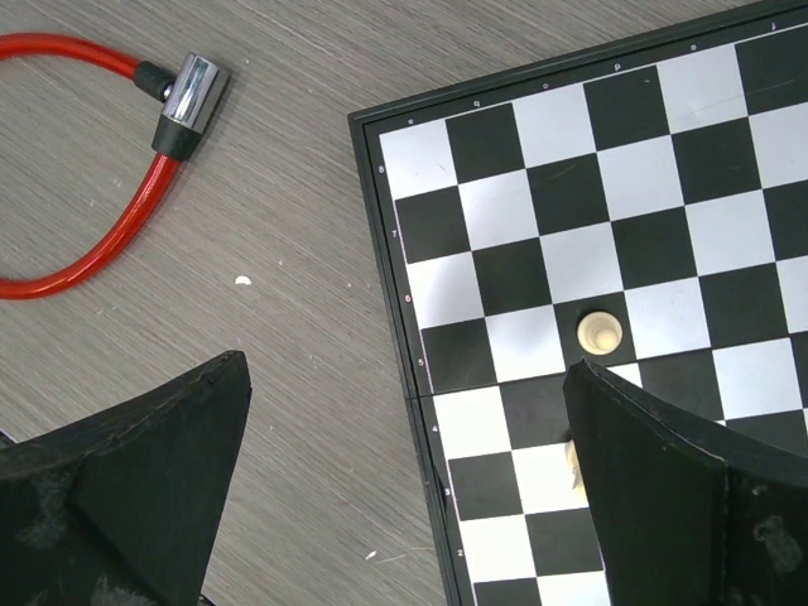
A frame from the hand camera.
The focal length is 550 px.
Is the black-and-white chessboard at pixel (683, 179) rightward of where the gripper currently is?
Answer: yes
